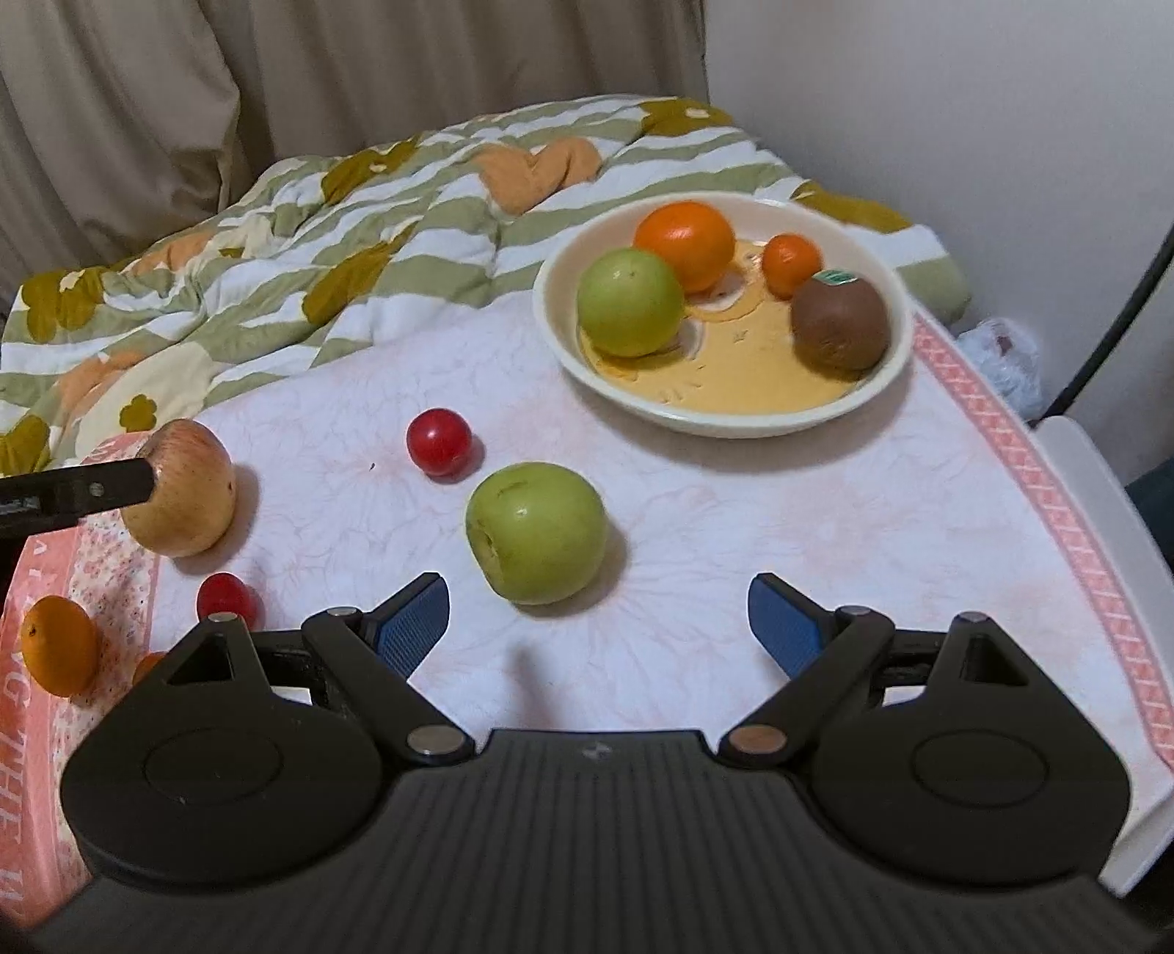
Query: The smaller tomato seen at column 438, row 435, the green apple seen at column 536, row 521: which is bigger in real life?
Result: the green apple
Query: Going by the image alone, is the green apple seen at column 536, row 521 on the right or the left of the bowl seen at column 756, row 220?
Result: left
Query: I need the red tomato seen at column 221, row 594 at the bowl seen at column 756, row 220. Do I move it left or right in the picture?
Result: right
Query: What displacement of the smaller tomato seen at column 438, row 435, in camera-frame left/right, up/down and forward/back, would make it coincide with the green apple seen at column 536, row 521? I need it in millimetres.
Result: right: 51 millimetres, then down: 31 millimetres, then back: 58 millimetres
